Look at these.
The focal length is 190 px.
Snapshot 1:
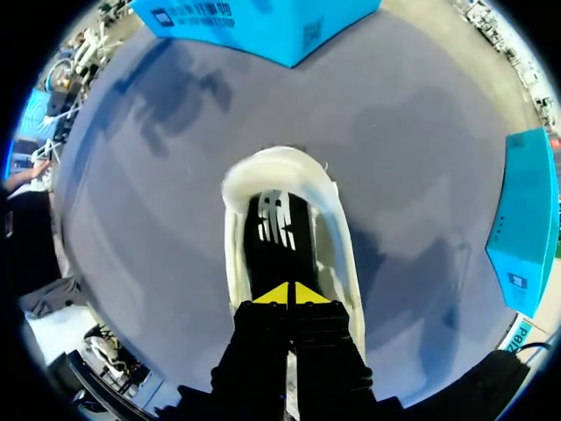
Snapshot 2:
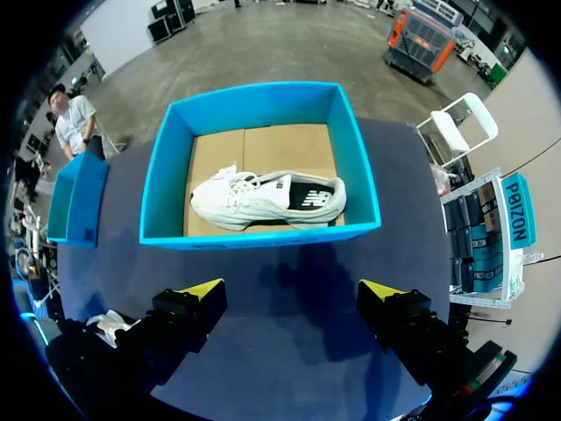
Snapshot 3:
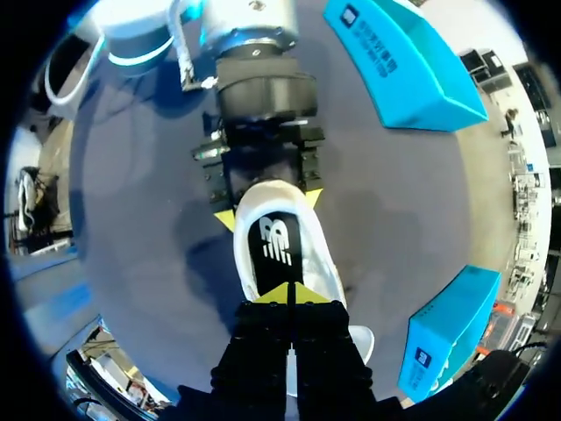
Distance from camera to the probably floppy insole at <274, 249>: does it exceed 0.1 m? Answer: yes
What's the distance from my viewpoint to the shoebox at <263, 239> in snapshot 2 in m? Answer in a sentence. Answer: Judging by eye, the shoebox at <263, 239> in snapshot 2 is 0.247 m from the camera.
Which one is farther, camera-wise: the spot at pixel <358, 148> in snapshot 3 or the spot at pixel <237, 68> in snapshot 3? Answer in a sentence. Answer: Of the two, the spot at pixel <358, 148> in snapshot 3 and the spot at pixel <237, 68> in snapshot 3, the farther is the spot at pixel <358, 148> in snapshot 3.
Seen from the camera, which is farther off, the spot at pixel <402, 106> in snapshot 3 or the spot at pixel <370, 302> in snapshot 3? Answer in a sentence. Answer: Checking the spot at pixel <402, 106> in snapshot 3 against the spot at pixel <370, 302> in snapshot 3, the farther from the camera turns out to be the spot at pixel <370, 302> in snapshot 3.
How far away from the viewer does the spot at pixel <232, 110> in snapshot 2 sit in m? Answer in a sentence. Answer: From the lens, the spot at pixel <232, 110> in snapshot 2 is about 0.352 m away.
